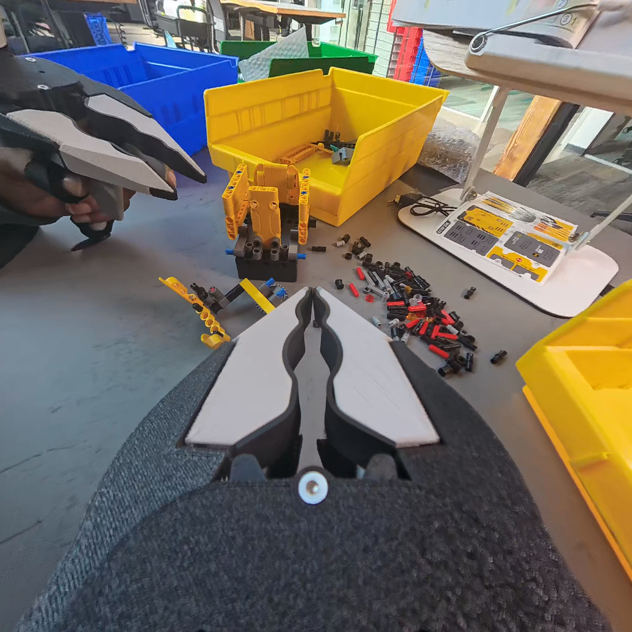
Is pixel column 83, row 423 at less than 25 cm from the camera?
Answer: yes
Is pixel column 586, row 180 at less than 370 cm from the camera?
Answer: yes
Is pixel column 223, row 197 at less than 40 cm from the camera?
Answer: yes
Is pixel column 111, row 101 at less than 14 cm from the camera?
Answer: no
